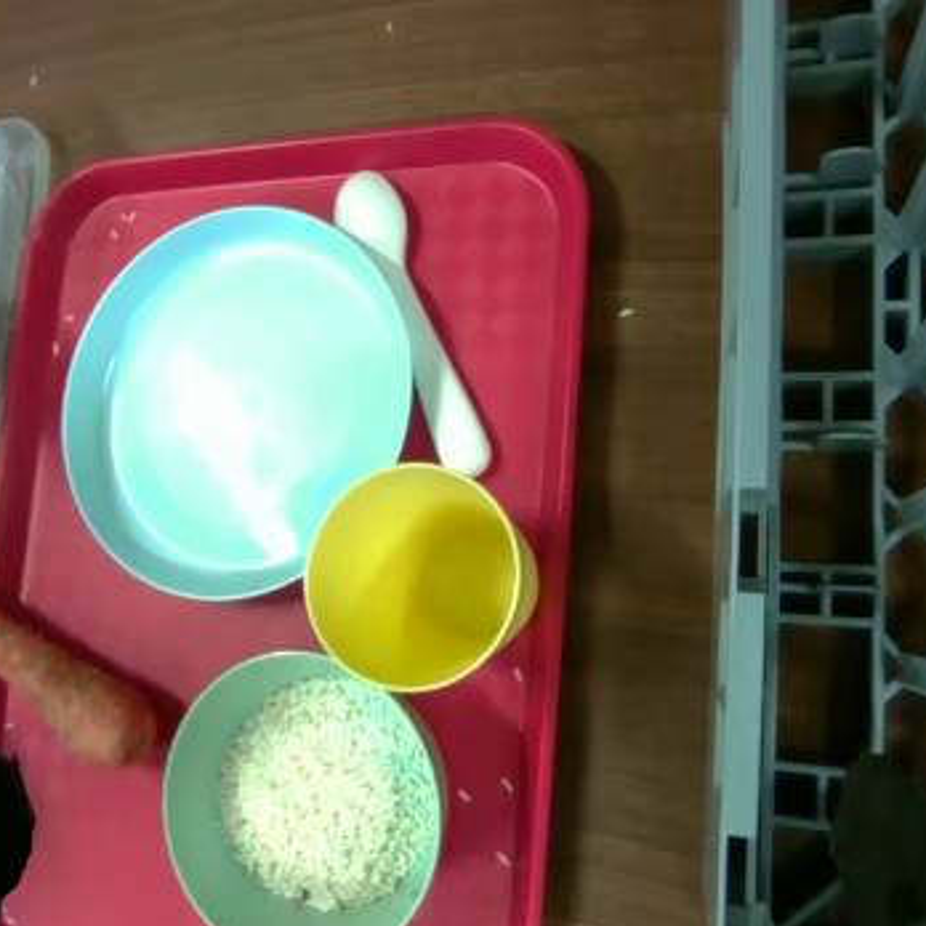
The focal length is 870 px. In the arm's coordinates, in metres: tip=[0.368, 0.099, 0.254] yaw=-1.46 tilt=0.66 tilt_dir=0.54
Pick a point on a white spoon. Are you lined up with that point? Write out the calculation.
White spoon: pixel (371, 208)
Going straight down, the gripper lands at: (629, 668)
Error right in the picture ≈ -0.108 m
Error up in the picture ≈ 0.202 m
Picture right, in the arm's axes = (cos(yaw), sin(yaw)) = (cos(-1.46), sin(-1.46)) = (0.111, -0.994)
Picture up, in the arm's axes = (-sin(yaw), cos(yaw)) = (0.994, 0.111)
Move = error right × picture right + error up × picture up = -0.108 × (0.111, -0.994) + 0.202 × (0.994, 0.111) = (0.189, 0.130) m
Goal = tip + move = (0.368, 0.099) + (0.189, 0.130) = (0.557, 0.229) m
Length of the move = √(0.189² + 0.130²) = 0.229 m
Lined up (within 0.02 m)? 0.229 ≥ 0.02, so no
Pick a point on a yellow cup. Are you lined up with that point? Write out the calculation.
Yellow cup: pixel (419, 576)
Going straight down, the gripper lands at: (629, 668)
Error right in the picture ≈ -0.084 m
Error up in the picture ≈ 0.035 m
Picture right, in the arm's axes = (cos(yaw), sin(yaw)) = (cos(-1.46), sin(-1.46)) = (0.111, -0.994)
Picture up, in the arm's axes = (-sin(yaw), cos(yaw)) = (0.994, 0.111)
Move = error right × picture right + error up × picture up = -0.084 × (0.111, -0.994) + 0.035 × (0.994, 0.111) = (0.025, 0.087) m
Goal = tip + move = (0.368, 0.099) + (0.025, 0.087) = (0.393, 0.186) m
Length of the move = √(0.025² + 0.087²) = 0.091 m
Lined up (within 0.02 m)? 0.091 ≥ 0.02, so no
